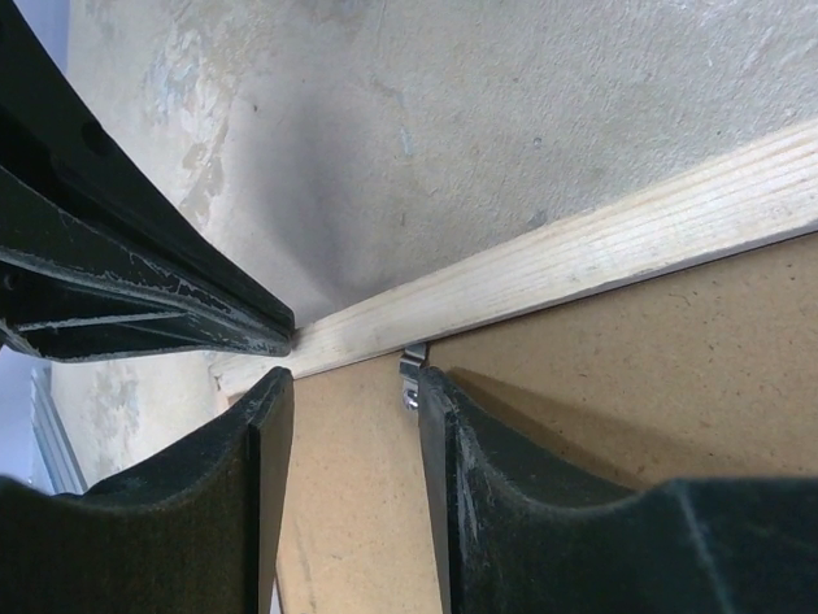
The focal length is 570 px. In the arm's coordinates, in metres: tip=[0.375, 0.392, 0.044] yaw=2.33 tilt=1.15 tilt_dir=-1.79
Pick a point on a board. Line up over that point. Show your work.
Board: pixel (710, 364)
Going straight down, the gripper lands at: (401, 373)
Offset right in the picture ~ 0.076 m
Offset up in the picture ~ 0.008 m
Picture right, in the arm's axes = (cos(yaw), sin(yaw)) = (cos(2.33), sin(2.33)) = (-0.688, 0.725)
Picture up, in the arm's axes = (-sin(yaw), cos(yaw)) = (-0.725, -0.688)
Move = offset right * picture right + offset up * picture up = 0.076 * (-0.688, 0.725) + 0.008 * (-0.725, -0.688) = (-0.058, 0.050) m
Goal = tip + move = (0.375, 0.392) + (-0.058, 0.050) = (0.317, 0.442) m
Length of the move = sqrt((-0.058)**2 + 0.050**2) = 0.077 m
Lined up to begin with (within 0.02 m)? 0.077 >= 0.02, so no
